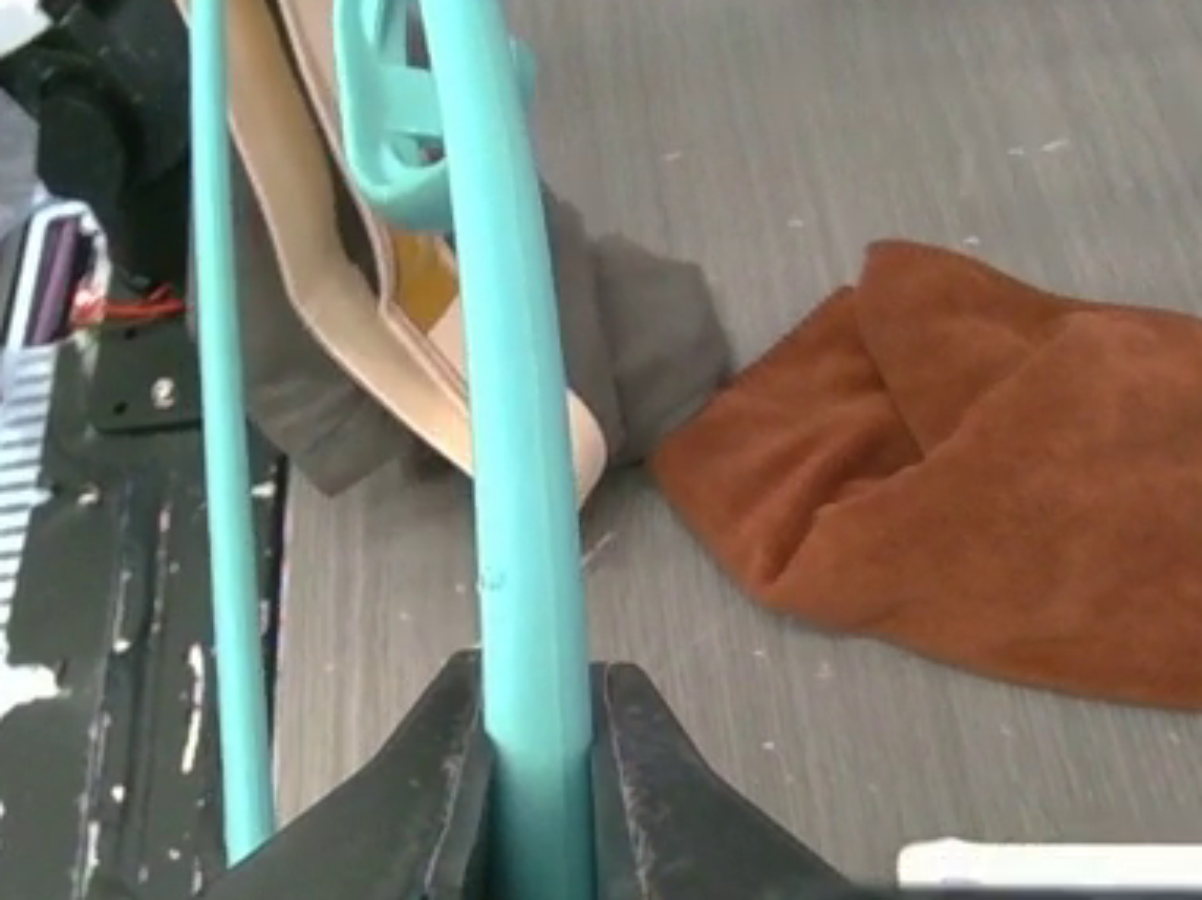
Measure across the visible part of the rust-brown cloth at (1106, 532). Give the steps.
Real span ≈ 14.0 cm
Edge pixels: (1064, 689), (1166, 313)
Span in the image = √((1166 - 1064)² + (689 - 313)²) = 390 px
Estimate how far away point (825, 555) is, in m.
0.45
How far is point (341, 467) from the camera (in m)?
0.51
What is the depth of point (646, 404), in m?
0.52
